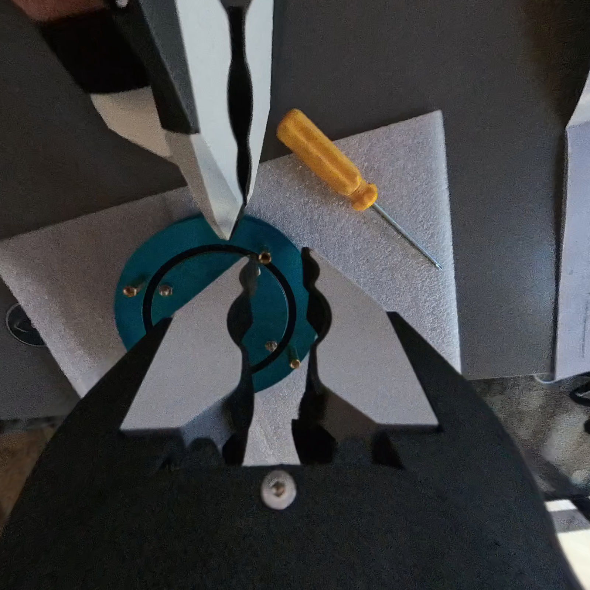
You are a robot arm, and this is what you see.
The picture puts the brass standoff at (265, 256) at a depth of 16.7 cm.
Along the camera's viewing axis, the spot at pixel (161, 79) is 8.3 cm out.
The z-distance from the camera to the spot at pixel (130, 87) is 9.8 cm.
